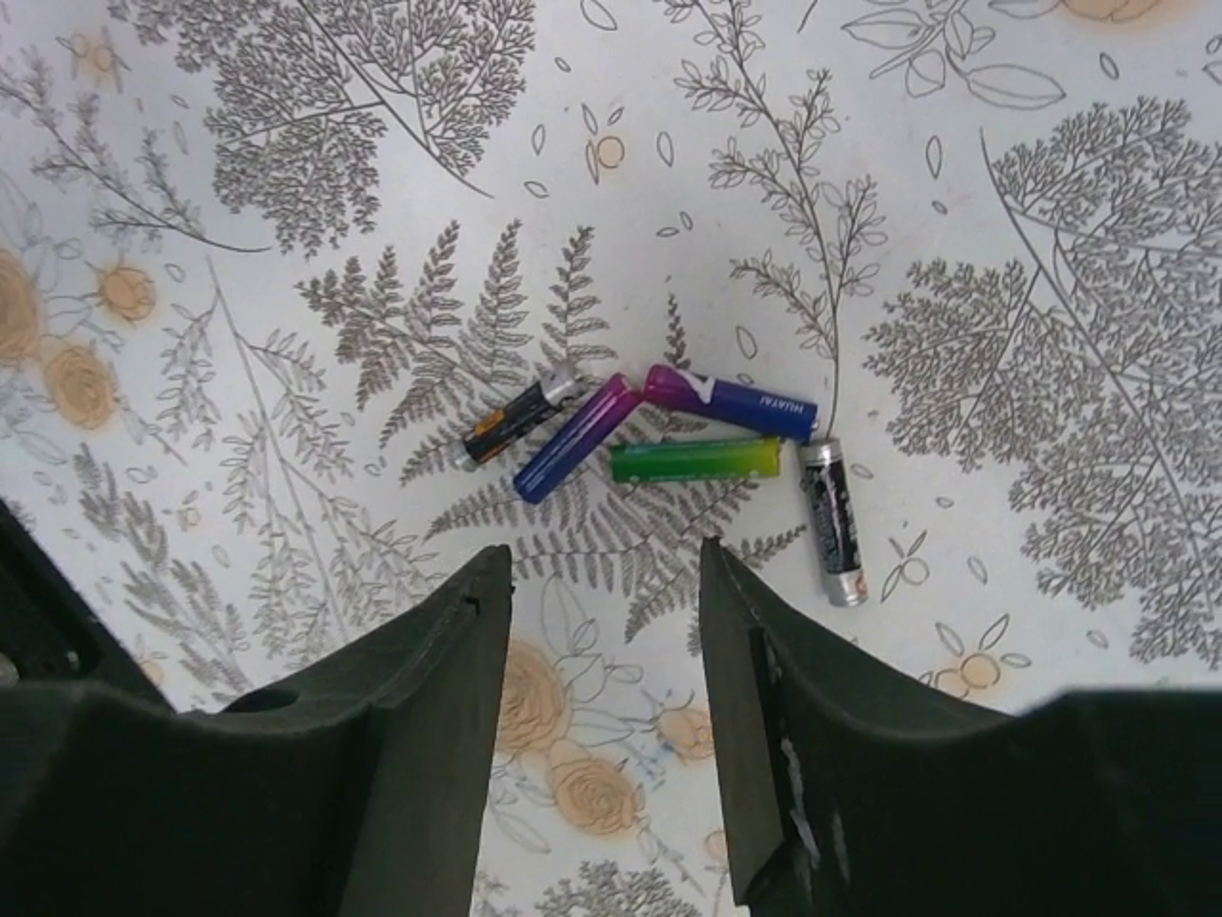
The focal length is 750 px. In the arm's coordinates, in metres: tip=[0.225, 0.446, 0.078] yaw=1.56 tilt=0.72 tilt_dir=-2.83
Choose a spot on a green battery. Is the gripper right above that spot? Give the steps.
Green battery: at (646, 463)
Spot straight below the gripper: (664, 498)
Error right in the image ≈ -0.003 m
Error up in the image ≈ 0.011 m
Image right, in the arm's axes = (cos(yaw), sin(yaw)) = (cos(1.56), sin(1.56)) = (0.011, 1.000)
Image up, in the arm's axes = (-sin(yaw), cos(yaw)) = (-1.000, 0.011)
Move = error right * image right + error up * image up = -0.003 * (0.011, 1.000) + 0.011 * (-1.000, 0.011) = (-0.011, -0.003) m
Target = tip + move = (0.225, 0.446) + (-0.011, -0.003) = (0.214, 0.443) m
Distance to move = sqrt((-0.011)^2 + (-0.003)^2) = 0.011 m
Lined up (within 0.02 m)? 0.011 < 0.02, so yes
